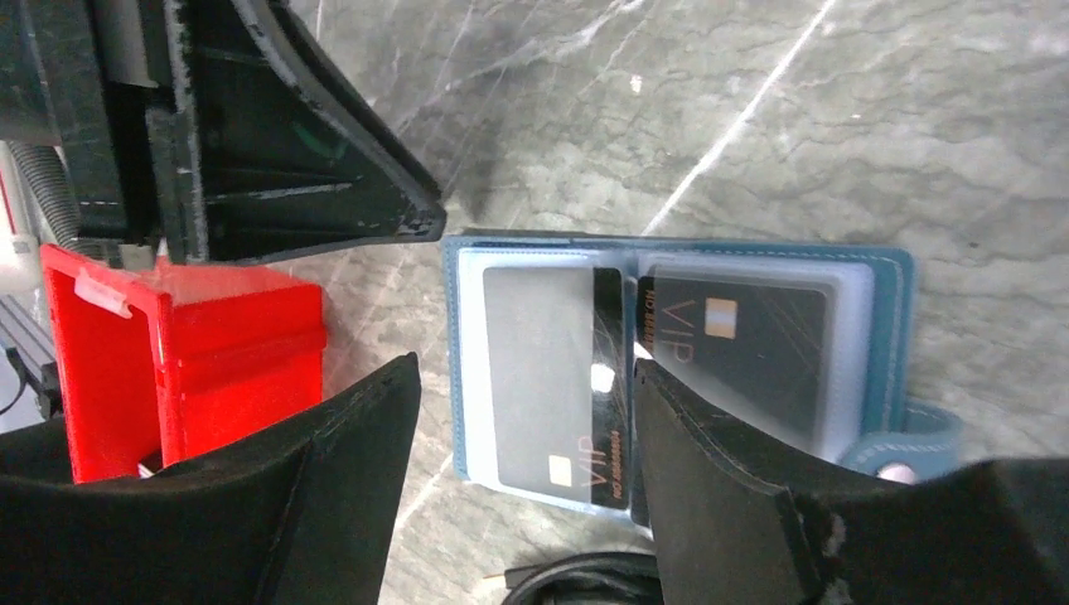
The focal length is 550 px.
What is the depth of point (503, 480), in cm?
21.4
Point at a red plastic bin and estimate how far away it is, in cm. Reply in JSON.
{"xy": [190, 343], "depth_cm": 22.1}
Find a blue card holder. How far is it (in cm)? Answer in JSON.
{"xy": [910, 434], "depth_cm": 14.1}
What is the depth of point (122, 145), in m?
0.136
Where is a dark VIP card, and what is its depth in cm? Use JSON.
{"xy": [729, 328], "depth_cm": 15.8}
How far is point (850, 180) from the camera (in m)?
0.147
